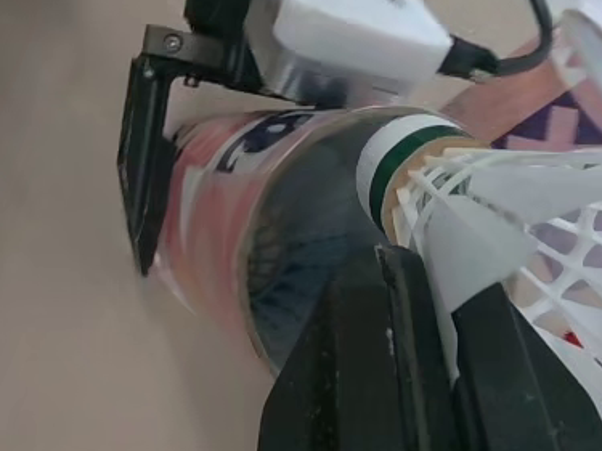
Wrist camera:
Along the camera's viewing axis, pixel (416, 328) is 2.7 in out.
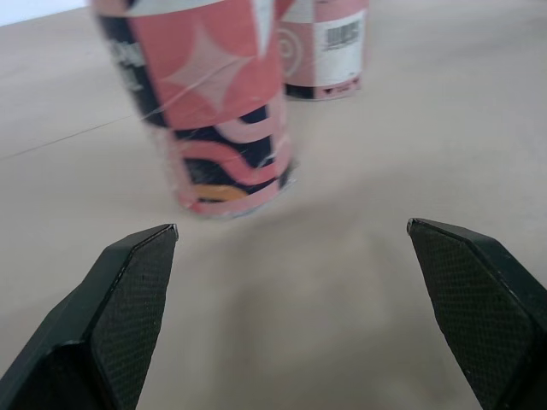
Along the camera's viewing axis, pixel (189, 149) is 5.4 in out.
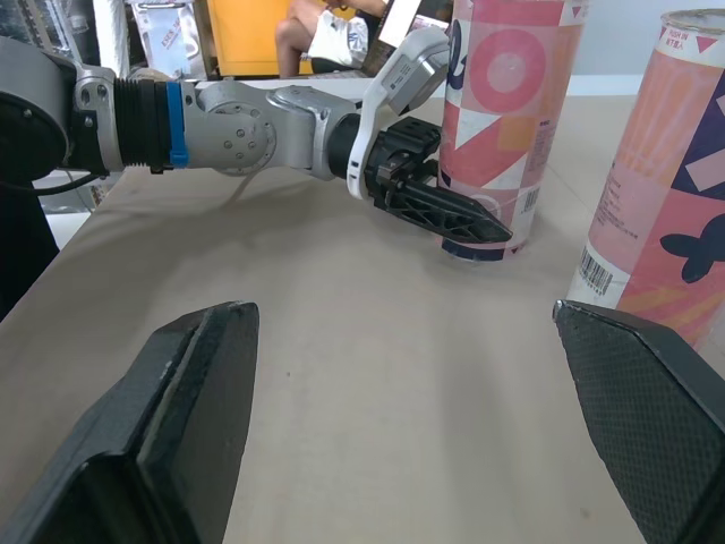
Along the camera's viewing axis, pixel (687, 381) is 2.5 in out.
